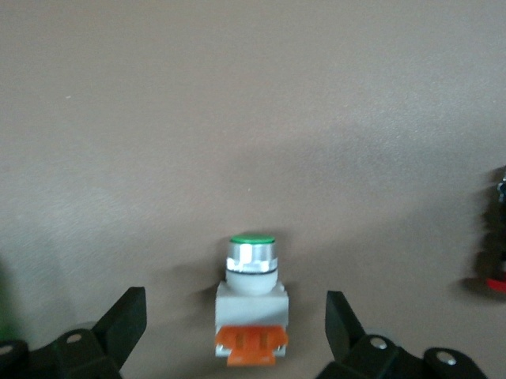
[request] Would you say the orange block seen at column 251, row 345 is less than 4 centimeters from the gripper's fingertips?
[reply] yes
